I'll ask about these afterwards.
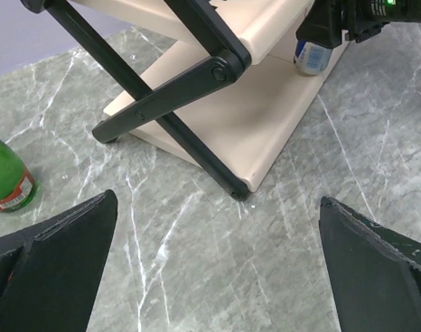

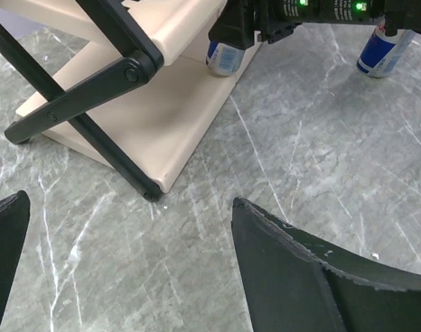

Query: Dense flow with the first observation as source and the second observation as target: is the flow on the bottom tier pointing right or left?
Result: left
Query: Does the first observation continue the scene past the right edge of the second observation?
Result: no
